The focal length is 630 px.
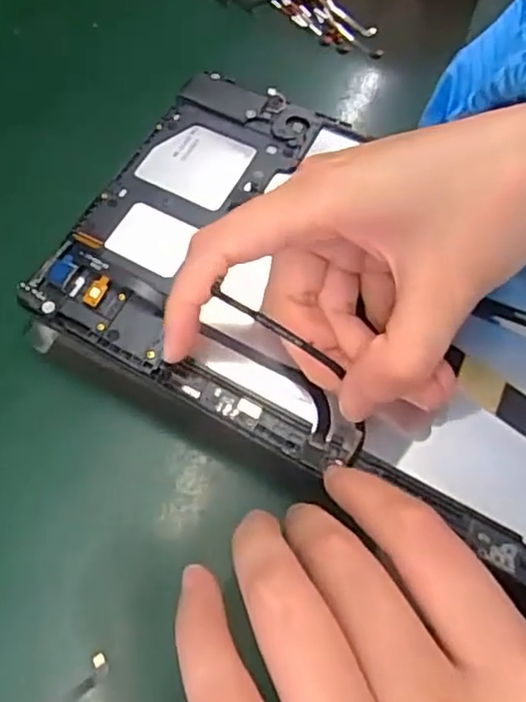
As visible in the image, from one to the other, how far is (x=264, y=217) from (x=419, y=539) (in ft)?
0.320

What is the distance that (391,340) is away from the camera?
0.667 feet

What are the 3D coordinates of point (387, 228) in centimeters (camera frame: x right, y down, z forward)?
(3.5, -4.1, 20.1)

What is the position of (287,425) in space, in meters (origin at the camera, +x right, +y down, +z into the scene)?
(0.004, 0.022, 0.227)

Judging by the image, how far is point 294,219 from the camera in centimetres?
19.9

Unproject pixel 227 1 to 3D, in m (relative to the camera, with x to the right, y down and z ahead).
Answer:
(-0.024, -0.222, 0.365)

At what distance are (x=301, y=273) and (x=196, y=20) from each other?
0.297m

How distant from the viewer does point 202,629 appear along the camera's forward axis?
15.5 centimetres

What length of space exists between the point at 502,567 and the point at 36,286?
0.178 meters

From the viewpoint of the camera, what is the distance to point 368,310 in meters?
0.242

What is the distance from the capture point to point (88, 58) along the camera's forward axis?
400mm

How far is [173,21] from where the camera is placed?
413 mm

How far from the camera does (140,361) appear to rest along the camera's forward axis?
230mm

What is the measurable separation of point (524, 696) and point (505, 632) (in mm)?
13

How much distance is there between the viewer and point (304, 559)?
17.4 cm

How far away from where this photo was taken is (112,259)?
24.2cm

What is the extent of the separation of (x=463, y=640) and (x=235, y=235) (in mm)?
117
